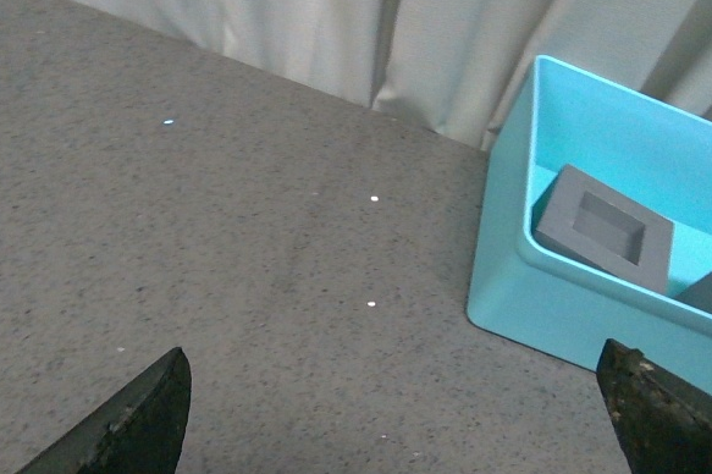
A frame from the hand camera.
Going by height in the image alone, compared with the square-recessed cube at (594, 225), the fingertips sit lower.
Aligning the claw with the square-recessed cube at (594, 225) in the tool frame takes 17 cm right and 8 cm down.
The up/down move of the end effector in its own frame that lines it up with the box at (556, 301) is 10 cm down.
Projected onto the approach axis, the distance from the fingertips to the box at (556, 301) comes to 18 cm.
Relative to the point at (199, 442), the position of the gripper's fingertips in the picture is higher.
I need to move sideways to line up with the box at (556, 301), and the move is 12 cm right.
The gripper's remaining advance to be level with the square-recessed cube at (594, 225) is 24 cm.
